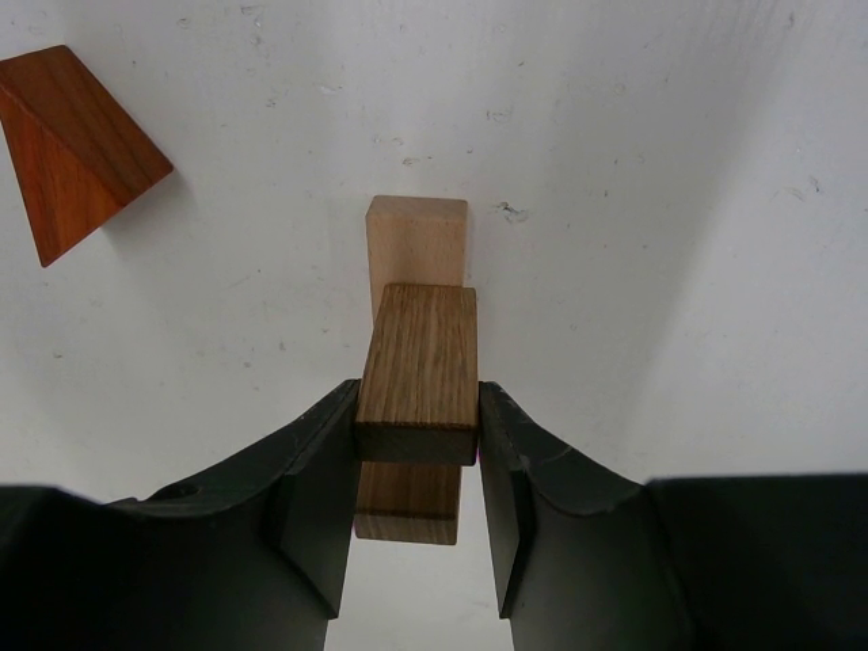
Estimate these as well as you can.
Input: After a left-right flip of the picture, where would the orange wedge sit relative to the pale block located at (417,238): right or left?
Output: right
Input: A crop window starts centred on the image; to move it farther from the orange wedge, should it slide left or right?
Output: right
Input: Sorting the orange wedge and the brown block located at (418,370) by pixel row counted from the top, largest first, which ends up first in the list: the orange wedge or the brown block located at (418,370)?
Output: the brown block
